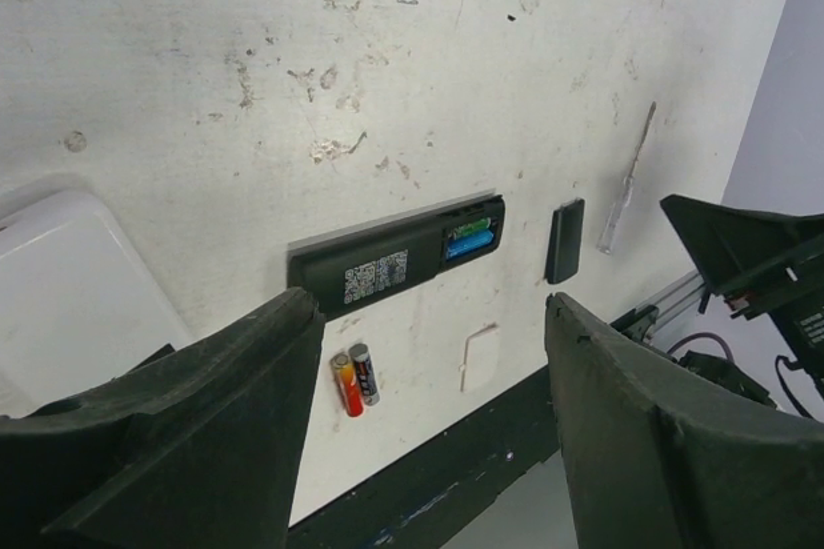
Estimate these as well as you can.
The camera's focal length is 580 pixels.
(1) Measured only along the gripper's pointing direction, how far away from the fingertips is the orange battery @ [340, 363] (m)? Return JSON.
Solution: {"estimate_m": 0.061}
